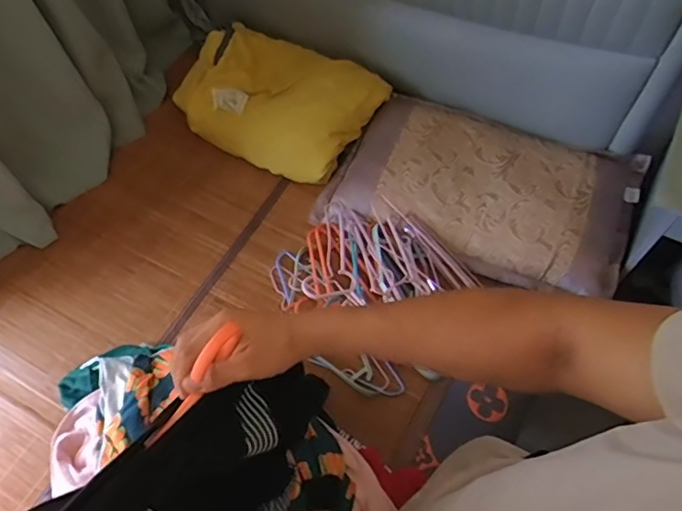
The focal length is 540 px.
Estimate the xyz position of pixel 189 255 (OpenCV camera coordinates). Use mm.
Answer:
(-371, -1, 1322)

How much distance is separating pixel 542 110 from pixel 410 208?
0.549m

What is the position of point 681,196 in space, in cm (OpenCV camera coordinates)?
(87.1, -15.1, 138.1)

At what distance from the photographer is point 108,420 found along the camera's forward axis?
0.919 meters

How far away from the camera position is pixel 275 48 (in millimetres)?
1440

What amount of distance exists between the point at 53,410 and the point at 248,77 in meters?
0.923

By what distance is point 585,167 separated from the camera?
4.429 feet

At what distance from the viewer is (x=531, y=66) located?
4.515ft

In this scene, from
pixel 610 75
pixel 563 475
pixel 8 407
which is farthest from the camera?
pixel 610 75

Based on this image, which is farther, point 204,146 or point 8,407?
point 204,146

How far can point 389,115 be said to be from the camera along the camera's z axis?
1425 mm

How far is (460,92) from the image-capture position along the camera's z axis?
157.0 centimetres

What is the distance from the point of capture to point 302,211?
1.365 metres

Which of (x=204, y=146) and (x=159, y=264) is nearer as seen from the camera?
(x=159, y=264)

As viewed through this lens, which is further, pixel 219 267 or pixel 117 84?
pixel 117 84

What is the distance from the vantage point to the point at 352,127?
1.378m

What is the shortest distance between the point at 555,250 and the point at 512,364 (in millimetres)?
842

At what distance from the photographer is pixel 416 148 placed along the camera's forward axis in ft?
4.511

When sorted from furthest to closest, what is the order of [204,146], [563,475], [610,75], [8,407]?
1. [204,146]
2. [610,75]
3. [8,407]
4. [563,475]

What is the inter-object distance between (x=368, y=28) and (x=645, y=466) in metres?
1.375

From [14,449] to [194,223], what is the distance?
2.038 feet

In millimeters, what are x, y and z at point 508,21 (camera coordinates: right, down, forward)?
(384, -537, 1239)

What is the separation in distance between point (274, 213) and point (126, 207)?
1.255ft
